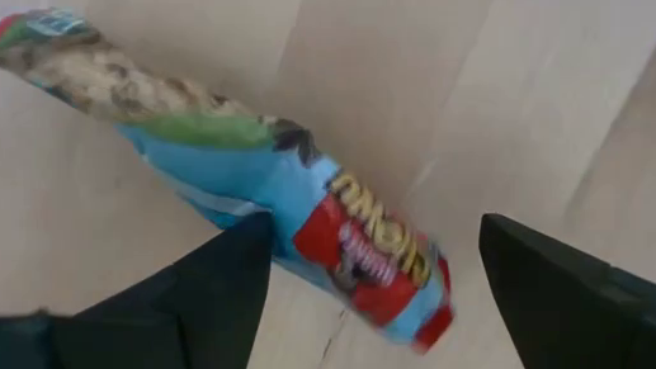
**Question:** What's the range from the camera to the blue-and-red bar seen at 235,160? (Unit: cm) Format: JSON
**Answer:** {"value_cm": 9.6}

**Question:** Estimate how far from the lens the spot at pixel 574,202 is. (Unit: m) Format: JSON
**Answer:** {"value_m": 0.124}

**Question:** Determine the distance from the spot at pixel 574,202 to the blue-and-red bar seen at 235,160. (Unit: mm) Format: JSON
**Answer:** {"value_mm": 102}

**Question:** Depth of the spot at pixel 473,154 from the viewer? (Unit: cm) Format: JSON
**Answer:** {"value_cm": 12.1}

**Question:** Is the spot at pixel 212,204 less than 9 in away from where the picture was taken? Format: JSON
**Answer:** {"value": true}

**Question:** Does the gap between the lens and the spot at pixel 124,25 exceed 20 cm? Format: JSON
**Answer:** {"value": false}

